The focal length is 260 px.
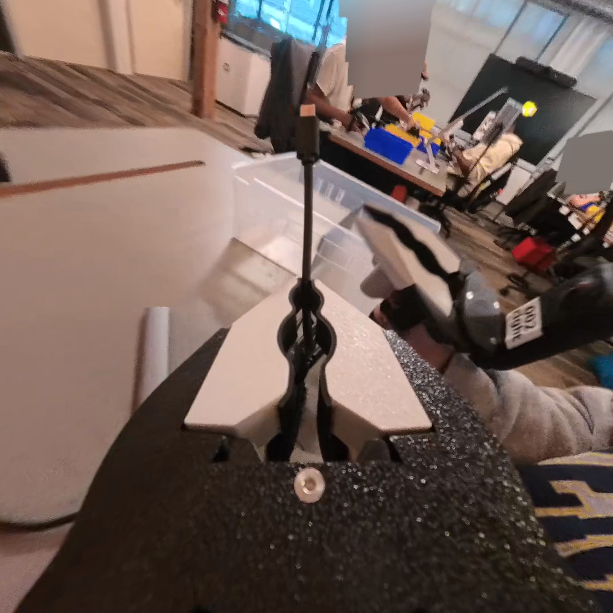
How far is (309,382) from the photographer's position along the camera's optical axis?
0.261m

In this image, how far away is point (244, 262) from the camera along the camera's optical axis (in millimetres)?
359

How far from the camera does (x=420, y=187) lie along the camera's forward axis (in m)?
1.584

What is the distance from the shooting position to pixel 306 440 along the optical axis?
0.221 metres

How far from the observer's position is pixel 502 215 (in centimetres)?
439.0

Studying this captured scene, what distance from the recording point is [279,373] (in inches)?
3.07

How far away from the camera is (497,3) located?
3.989 metres

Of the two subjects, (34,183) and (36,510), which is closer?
(36,510)

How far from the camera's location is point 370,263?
0.309 meters

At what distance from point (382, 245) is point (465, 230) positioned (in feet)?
13.416

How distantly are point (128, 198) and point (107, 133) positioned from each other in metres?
0.241

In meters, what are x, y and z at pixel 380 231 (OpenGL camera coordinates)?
(0.054, 0.055, -0.188)

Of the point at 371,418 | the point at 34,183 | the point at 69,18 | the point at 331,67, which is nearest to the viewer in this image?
the point at 371,418

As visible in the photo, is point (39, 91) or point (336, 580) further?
point (39, 91)

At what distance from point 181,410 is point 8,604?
0.168 meters

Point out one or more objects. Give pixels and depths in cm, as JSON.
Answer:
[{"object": "white sticker", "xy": [523, 326], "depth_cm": 20.5}]

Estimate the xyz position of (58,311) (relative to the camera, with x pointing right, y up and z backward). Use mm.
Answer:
(-218, -4, -227)

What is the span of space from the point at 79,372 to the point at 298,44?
2170 millimetres
